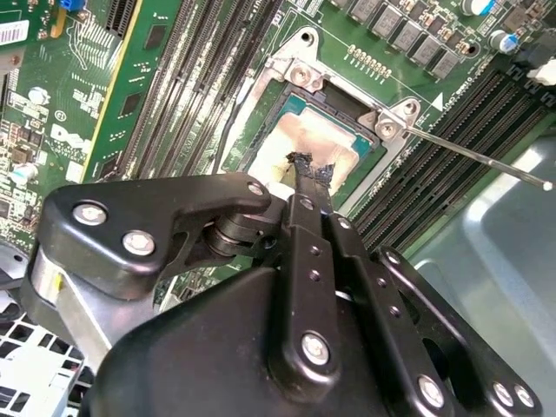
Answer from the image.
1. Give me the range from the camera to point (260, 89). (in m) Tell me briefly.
Seen from the camera, point (260, 89) lies at a depth of 0.152m.
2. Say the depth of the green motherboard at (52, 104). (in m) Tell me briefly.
The green motherboard at (52, 104) lies at roughly 0.159m from the camera.
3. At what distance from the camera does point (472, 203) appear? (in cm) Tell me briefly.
The camera sees point (472, 203) at a depth of 18.2cm.
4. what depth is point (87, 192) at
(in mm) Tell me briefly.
The estimated depth of point (87, 192) from the camera is 74mm.
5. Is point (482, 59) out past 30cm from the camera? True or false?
false
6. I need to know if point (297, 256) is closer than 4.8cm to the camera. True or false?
false
